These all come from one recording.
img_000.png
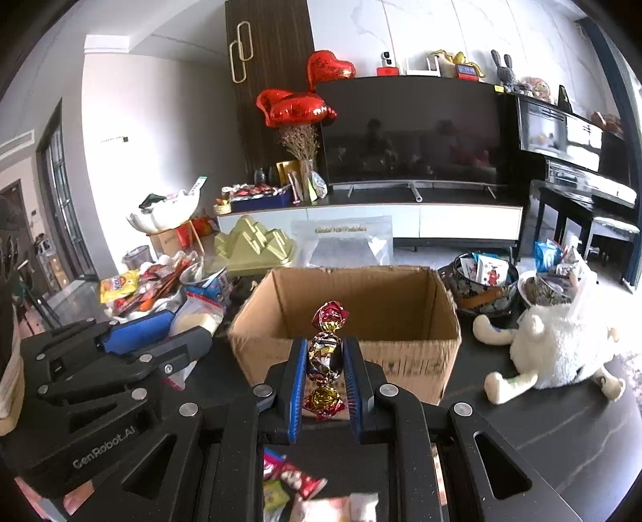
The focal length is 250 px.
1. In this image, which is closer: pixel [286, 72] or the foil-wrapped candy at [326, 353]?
the foil-wrapped candy at [326, 353]
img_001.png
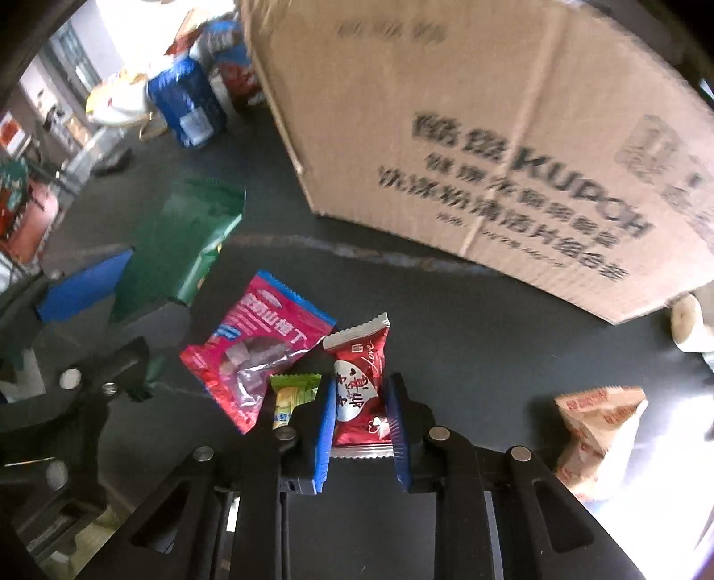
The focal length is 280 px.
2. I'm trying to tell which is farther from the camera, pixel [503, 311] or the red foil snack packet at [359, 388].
pixel [503, 311]
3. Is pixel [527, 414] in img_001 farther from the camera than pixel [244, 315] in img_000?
no
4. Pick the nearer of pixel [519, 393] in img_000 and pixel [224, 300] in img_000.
pixel [519, 393] in img_000
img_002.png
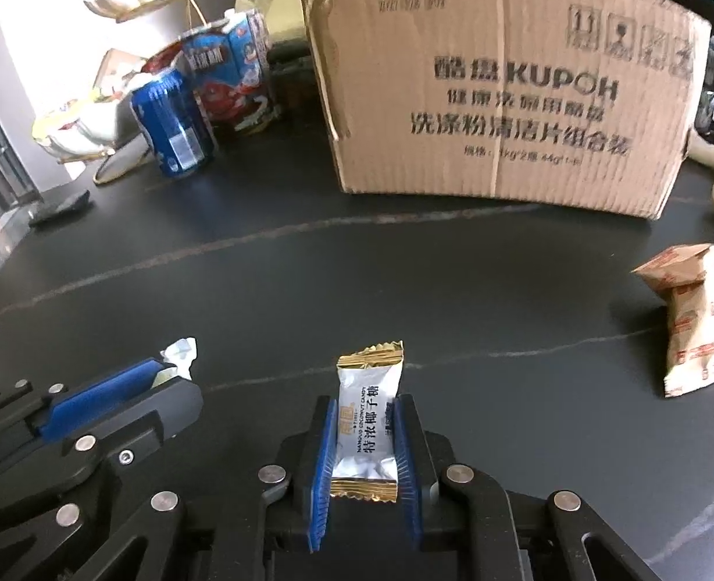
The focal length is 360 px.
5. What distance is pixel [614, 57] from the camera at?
about 11.9 cm
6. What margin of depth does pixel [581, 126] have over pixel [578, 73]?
about 2.3 cm
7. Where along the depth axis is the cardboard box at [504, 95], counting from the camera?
about 16.1 cm
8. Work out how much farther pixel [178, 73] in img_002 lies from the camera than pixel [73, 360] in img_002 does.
about 7.3 cm
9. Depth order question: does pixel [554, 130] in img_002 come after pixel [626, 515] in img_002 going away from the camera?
yes
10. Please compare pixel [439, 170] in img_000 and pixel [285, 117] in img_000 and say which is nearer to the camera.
pixel [285, 117] in img_000
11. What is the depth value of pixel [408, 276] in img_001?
about 16.0 cm
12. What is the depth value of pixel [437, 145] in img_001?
about 8.9 cm
